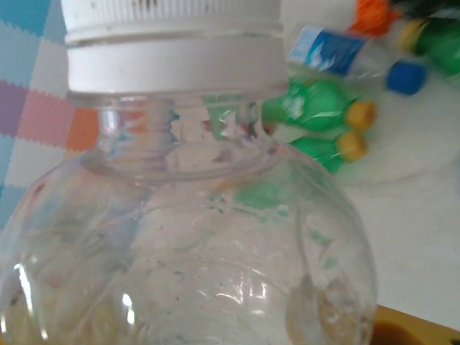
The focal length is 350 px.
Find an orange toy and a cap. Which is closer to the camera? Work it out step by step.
Orange toy: pixel (376, 16), depth ≈ 37.4 cm
Cap: pixel (407, 76), depth ≈ 32.3 cm
Depths: 32.3 < 37.4
Closer: cap
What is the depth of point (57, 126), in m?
0.636
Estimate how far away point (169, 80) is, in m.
0.074
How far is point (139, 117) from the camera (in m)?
0.078
